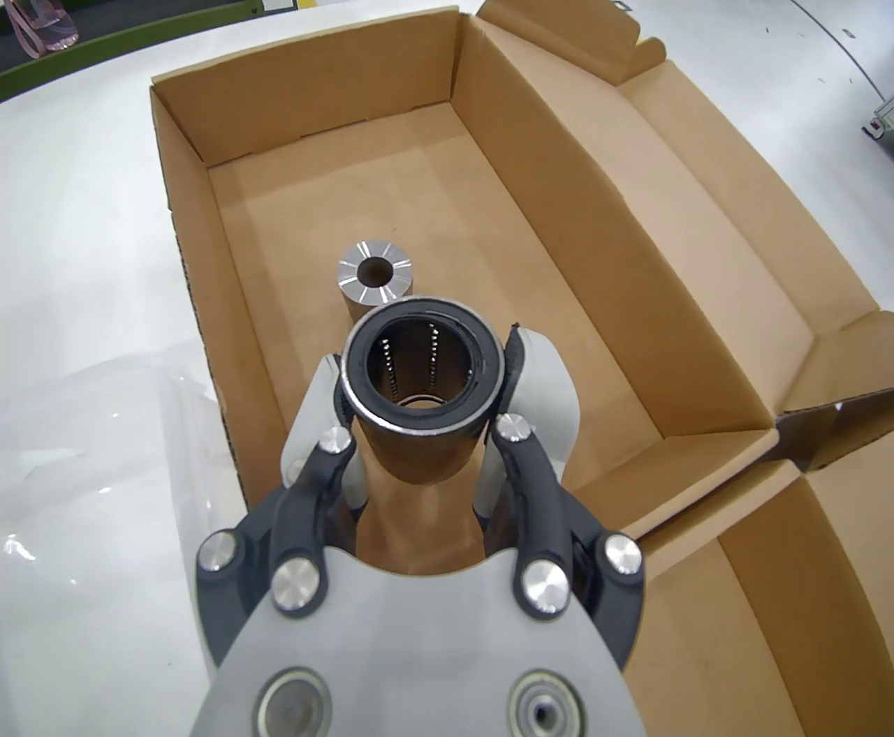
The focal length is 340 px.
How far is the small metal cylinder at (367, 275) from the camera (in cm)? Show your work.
Real size ≈ 3.7 cm
Opposite edges: (340, 290), (407, 256)
Apparent size = √((407 - 340)² + (290 - 256)²) = 75 px
Distance = focal length × real size / apparent size = 340 × 3.7 / 75 = 16.8 cm
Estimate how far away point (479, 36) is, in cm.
21.5
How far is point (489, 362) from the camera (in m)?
0.107
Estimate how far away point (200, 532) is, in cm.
16.8
